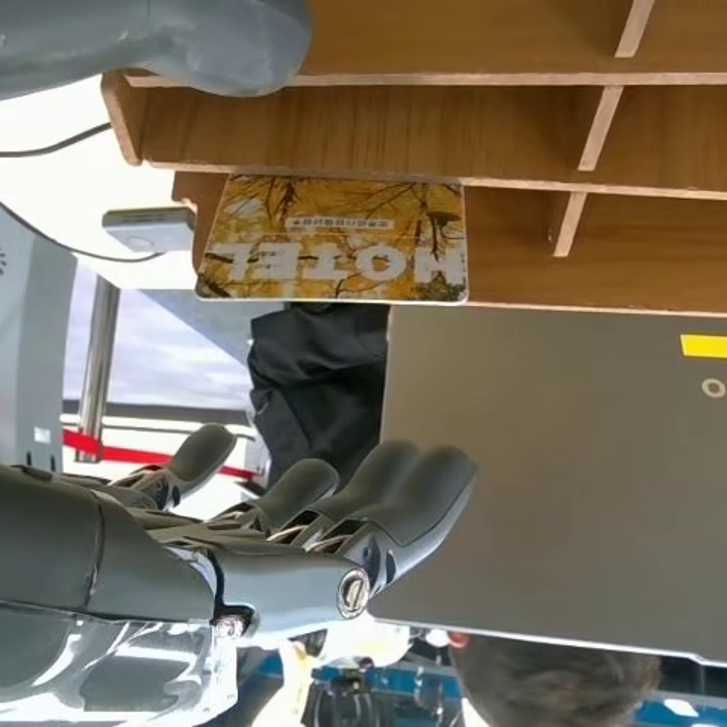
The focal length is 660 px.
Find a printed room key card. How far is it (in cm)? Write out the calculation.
Position in the image: (314, 238)
Endpoints: (209, 237), (465, 241)
Size in the image = sqrt((465 - 209)^2 + (241 - 237)^2) = 256 px
Actual size: about 5.7 cm
Distance = focal length * actual size / size in the image = 660 * 5.7 / 256 = 14.7 cm
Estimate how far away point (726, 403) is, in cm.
32.1
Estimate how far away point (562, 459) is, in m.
0.316
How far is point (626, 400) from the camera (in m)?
0.328
